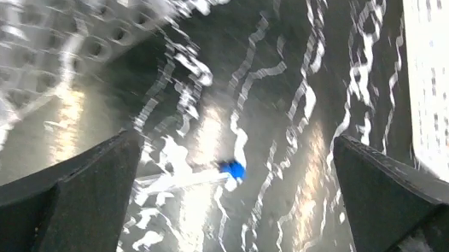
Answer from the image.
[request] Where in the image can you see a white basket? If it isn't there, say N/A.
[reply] x=446, y=18
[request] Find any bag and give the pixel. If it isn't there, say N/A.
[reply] N/A
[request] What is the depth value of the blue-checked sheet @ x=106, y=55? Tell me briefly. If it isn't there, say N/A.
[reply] N/A
